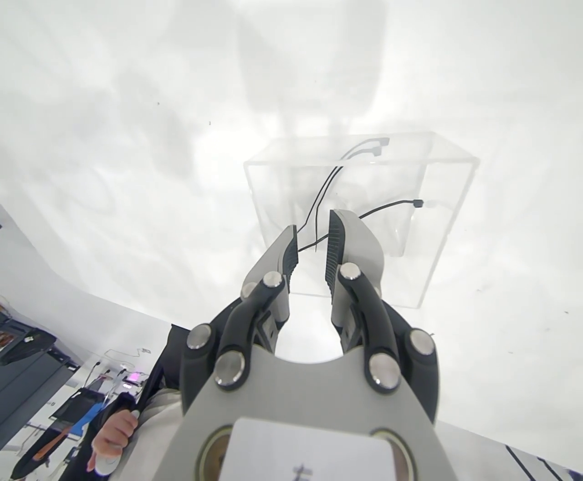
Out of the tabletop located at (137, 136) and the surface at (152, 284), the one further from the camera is the surface at (152, 284).
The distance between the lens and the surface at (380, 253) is 3.7 inches.
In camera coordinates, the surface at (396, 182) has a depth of 4.9 inches.
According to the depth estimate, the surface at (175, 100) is 4.7 inches from the camera.
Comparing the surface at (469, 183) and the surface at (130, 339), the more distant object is the surface at (130, 339).
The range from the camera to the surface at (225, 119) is 4.7 inches.
